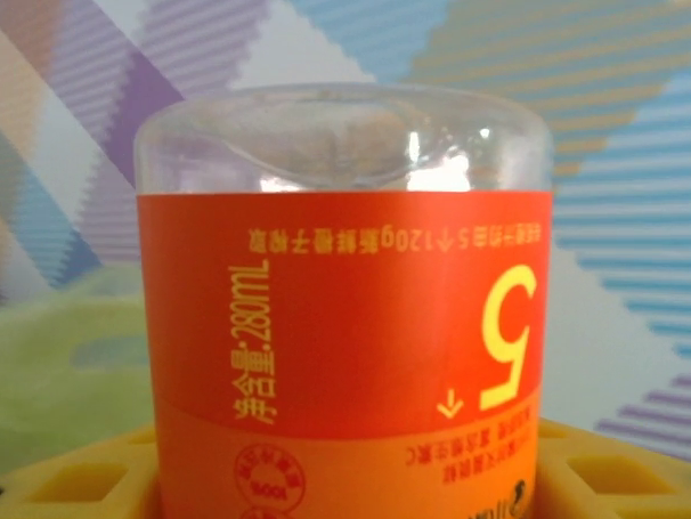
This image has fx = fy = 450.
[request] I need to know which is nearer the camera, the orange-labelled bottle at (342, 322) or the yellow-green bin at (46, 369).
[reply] orange-labelled bottle
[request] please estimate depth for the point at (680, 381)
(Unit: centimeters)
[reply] 18
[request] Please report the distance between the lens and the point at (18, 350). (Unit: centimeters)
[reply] 18
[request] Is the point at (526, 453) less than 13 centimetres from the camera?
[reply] yes
